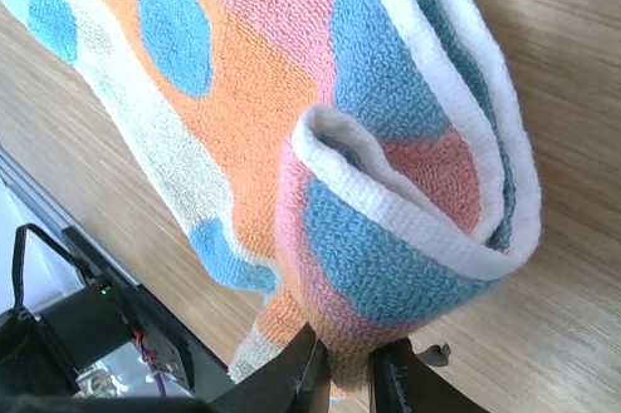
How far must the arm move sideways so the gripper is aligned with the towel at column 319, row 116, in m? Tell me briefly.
Approximately 0.006 metres to the left.
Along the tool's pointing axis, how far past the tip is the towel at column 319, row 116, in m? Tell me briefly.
Something like 0.011 metres.
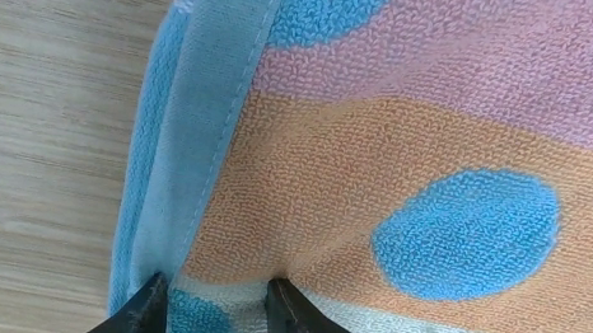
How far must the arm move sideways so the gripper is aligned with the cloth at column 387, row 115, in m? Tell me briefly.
Approximately 0.040 metres to the right.
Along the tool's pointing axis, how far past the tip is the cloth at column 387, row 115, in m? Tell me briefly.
Something like 0.013 metres.
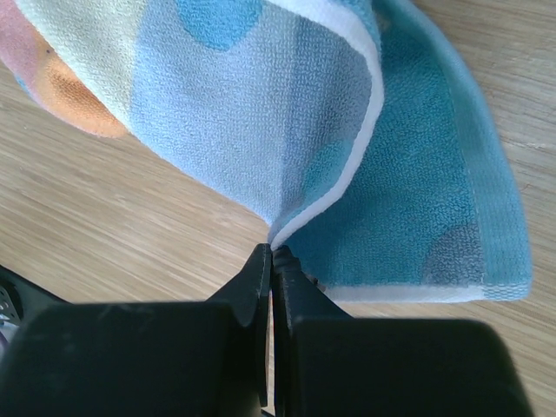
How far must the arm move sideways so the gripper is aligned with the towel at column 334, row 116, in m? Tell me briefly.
Approximately 0.022 metres to the right.
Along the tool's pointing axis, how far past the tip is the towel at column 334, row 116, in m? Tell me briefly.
Something like 0.016 metres.
